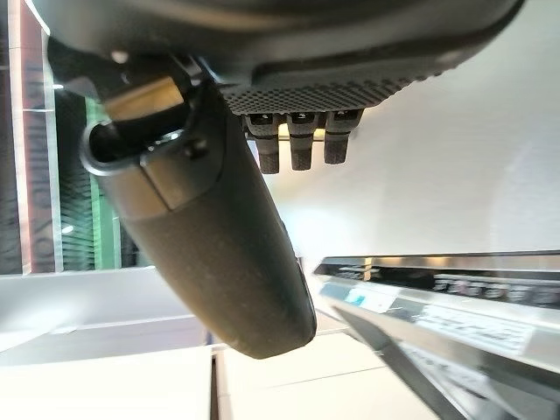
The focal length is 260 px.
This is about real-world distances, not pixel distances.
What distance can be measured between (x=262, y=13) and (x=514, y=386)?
0.621ft

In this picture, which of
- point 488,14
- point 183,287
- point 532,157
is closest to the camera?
point 488,14

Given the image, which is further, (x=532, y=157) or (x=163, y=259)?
(x=532, y=157)

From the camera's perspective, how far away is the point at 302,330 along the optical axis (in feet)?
0.325

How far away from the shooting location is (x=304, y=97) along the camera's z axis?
0.073 m

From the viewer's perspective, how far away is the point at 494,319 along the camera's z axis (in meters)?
0.149

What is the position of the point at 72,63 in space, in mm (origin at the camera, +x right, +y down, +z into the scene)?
(-39, -30, 50)

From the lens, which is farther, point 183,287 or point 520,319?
point 520,319

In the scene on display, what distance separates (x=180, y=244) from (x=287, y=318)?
4.8cm

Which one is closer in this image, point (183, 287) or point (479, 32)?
point (479, 32)

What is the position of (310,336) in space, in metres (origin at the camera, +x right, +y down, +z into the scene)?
(0.012, 0.047, 0.105)

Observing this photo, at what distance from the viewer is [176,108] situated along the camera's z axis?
5.2cm

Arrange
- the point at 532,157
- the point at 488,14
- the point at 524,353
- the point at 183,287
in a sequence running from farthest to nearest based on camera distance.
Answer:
1. the point at 532,157
2. the point at 524,353
3. the point at 183,287
4. the point at 488,14

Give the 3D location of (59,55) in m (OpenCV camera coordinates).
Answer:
(-0.041, -0.031, 0.049)

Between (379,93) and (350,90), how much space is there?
0.41 inches

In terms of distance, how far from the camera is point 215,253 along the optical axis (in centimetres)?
6.4

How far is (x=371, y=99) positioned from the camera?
7.8 cm

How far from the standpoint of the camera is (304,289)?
0.100m

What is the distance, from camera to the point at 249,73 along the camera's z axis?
0.056m

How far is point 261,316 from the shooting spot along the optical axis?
0.082 meters

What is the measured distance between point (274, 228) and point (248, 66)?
0.138 feet

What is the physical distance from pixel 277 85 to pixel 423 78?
35mm
